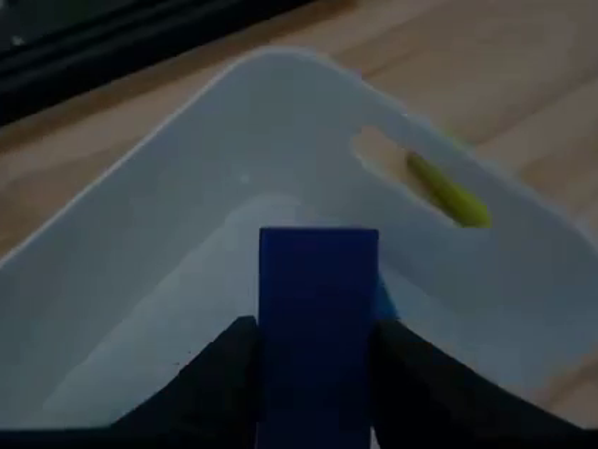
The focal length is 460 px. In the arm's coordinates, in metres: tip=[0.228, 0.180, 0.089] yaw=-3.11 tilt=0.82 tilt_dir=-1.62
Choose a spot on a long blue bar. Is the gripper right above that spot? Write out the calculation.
Long blue bar: pixel (312, 342)
Where the gripper would land: (316, 341)
Offset right in the picture: about -0.005 m
Offset up in the picture: about -0.006 m
Picture right, in the arm's axes = (cos(yaw), sin(yaw)) = (cos(-3.11), sin(-3.11)) = (-1.000, -0.032)
Picture up, in the arm's axes = (-sin(yaw), cos(yaw)) = (0.032, -1.000)
Move = offset right * picture right + offset up * picture up = -0.005 * (-1.000, -0.032) + (-0.006) * (0.032, -1.000) = (0.005, 0.006) m
Target = tip + move = (0.228, 0.180) + (0.005, 0.006) = (0.233, 0.186) m
Length of the move = sqrt(0.005^2 + 0.006^2) = 0.008 m
Lined up (within 0.02 m)? 0.008 < 0.02, so yes
